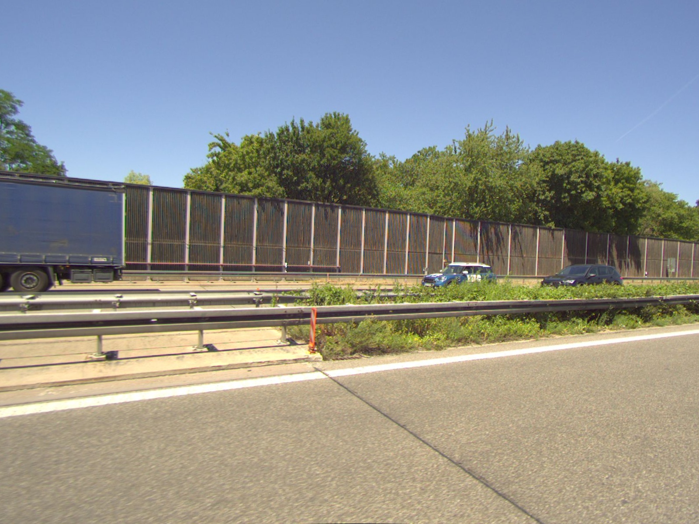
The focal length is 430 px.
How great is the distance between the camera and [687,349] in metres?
7.89

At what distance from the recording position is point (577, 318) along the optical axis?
35.4 feet

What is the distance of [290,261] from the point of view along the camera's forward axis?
94.5 feet

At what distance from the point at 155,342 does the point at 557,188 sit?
4407 centimetres

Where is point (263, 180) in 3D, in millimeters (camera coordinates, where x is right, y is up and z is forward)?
(-5603, 5101, 28157)

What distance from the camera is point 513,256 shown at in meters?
40.8

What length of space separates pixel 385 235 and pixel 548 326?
22.7m

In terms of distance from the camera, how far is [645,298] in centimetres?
1273

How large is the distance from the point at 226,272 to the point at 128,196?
897 centimetres

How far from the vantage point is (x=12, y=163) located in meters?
44.2

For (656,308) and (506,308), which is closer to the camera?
(506,308)

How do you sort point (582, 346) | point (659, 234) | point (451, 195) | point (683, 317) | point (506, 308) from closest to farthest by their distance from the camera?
point (582, 346) < point (506, 308) < point (683, 317) < point (451, 195) < point (659, 234)

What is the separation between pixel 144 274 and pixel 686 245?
6698 centimetres

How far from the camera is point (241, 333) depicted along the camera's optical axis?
7.65 metres

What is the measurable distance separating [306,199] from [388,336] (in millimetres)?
22453

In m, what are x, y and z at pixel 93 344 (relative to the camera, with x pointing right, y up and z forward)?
(-3.50, -1.08, 5.97)

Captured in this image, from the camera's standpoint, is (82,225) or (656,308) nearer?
(656,308)

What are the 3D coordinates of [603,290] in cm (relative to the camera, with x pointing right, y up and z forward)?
(692, -74, 1152)

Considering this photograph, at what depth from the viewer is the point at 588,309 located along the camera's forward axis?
11.7 metres

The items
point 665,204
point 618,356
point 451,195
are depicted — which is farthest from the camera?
point 665,204

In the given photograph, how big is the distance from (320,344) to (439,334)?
112 inches

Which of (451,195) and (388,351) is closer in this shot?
(388,351)

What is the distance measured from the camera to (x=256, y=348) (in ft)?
22.3
